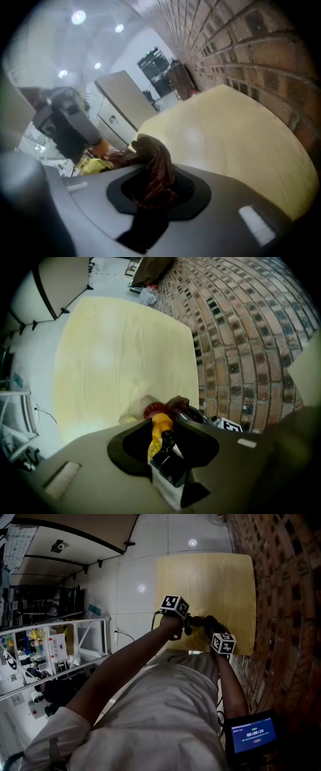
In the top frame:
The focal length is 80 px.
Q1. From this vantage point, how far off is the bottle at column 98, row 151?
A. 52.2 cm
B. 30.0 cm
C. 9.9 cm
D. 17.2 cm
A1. C. 9.9 cm

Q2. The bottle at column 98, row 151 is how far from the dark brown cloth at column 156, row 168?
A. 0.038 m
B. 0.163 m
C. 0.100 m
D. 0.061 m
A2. C. 0.100 m

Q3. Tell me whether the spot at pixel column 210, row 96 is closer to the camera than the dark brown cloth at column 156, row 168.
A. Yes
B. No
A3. B. No

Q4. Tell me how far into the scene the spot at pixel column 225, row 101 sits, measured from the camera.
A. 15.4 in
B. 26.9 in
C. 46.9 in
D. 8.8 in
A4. D. 8.8 in

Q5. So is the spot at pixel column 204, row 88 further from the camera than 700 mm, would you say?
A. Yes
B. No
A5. A. Yes

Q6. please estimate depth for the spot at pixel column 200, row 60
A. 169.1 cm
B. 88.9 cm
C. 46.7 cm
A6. C. 46.7 cm

